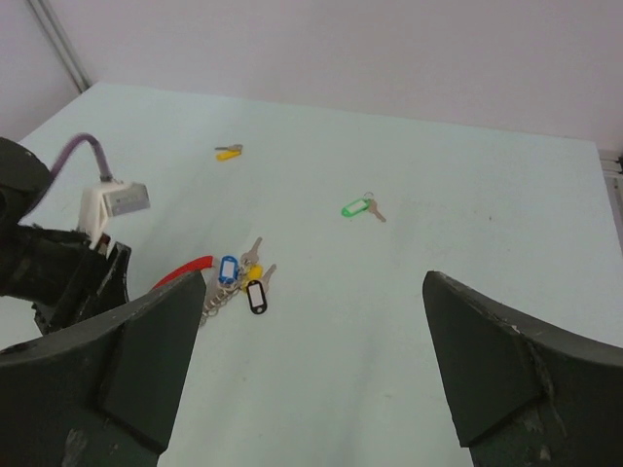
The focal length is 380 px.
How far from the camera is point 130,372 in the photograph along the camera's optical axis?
0.091 metres

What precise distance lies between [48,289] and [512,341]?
353 mm

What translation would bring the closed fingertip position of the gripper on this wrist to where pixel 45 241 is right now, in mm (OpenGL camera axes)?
(-221, 12, -159)

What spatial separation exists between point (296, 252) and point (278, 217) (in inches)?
2.96

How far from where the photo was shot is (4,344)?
1.562 ft

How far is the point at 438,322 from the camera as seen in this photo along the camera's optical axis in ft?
0.434

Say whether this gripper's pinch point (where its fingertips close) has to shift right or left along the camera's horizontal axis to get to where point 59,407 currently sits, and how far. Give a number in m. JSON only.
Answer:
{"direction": "left", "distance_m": 0.044}

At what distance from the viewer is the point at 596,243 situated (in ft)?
1.688

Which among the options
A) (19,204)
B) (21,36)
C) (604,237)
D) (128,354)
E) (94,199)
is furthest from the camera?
(21,36)

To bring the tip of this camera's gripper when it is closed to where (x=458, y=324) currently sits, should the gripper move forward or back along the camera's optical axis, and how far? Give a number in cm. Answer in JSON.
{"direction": "back", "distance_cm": 3.6}

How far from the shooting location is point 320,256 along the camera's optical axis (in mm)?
535

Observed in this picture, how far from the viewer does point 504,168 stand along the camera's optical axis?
620 mm

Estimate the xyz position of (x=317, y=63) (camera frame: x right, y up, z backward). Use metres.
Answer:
(0.003, 0.319, -0.701)

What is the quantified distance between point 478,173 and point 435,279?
541 millimetres

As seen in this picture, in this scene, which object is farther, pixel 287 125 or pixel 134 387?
pixel 287 125

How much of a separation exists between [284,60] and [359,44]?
15.0cm

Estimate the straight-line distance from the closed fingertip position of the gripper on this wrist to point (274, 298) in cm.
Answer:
35.7

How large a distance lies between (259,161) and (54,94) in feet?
1.930

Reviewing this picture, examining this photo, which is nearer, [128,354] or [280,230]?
[128,354]

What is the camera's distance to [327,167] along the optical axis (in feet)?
2.138

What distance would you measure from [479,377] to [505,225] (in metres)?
0.504

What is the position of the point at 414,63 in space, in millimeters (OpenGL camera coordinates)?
(167, 293, -644)

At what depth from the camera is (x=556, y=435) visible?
0.227 feet

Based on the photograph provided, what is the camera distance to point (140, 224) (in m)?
0.598

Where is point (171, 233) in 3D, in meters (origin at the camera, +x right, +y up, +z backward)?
(-0.221, 0.004, -0.582)

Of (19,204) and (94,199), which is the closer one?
(19,204)

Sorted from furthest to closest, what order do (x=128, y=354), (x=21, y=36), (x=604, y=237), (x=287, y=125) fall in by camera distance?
(x=21, y=36), (x=287, y=125), (x=604, y=237), (x=128, y=354)
